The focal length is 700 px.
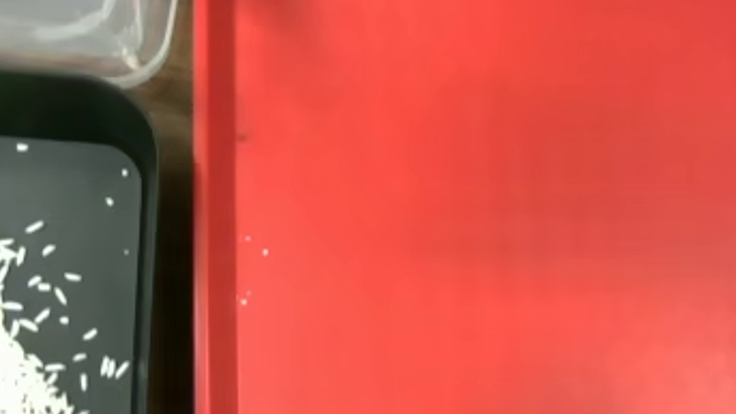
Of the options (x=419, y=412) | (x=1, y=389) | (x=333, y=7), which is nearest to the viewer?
(x=1, y=389)

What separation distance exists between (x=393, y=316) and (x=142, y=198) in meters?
0.105

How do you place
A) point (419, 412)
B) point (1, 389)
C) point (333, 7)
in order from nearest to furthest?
point (1, 389) → point (419, 412) → point (333, 7)

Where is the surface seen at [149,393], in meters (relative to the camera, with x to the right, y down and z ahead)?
(-0.079, 0.068, 0.253)

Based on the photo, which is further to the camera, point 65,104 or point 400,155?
point 400,155

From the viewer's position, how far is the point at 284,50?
0.955 ft

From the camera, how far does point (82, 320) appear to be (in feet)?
0.838

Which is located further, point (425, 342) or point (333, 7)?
point (333, 7)

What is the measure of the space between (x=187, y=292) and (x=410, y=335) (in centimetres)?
8.7

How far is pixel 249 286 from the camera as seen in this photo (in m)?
0.269

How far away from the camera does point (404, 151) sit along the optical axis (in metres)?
0.292

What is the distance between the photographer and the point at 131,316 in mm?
259

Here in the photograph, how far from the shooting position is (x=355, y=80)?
0.294 meters

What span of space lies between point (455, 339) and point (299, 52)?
5.22 inches

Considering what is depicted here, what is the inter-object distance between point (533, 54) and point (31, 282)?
22.2cm

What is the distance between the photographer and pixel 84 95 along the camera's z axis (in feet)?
0.803

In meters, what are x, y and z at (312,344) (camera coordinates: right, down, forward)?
(-0.021, 0.053, 0.268)

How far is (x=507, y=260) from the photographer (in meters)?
0.290

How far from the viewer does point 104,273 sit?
260 mm

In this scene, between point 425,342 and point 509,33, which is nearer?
point 425,342

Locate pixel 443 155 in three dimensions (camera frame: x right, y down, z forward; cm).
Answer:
(3.2, -2.1, 29.4)

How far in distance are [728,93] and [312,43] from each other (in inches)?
7.89

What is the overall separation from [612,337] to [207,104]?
19.1cm
